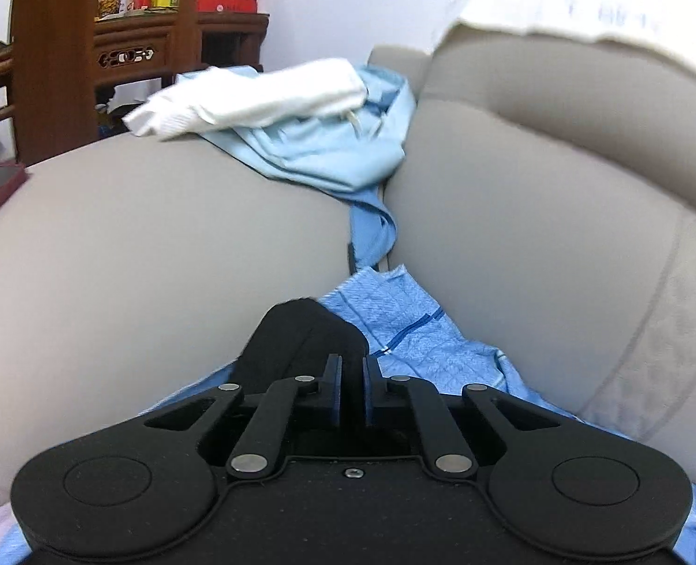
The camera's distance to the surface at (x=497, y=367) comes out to 12.6 in.
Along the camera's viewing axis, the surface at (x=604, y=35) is 8.5 in out.
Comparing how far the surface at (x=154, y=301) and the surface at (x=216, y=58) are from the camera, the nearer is the surface at (x=154, y=301).
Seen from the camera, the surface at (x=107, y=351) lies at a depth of 8.4 in.
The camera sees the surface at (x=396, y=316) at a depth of 13.4 in.
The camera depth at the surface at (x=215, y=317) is 10.7 in.
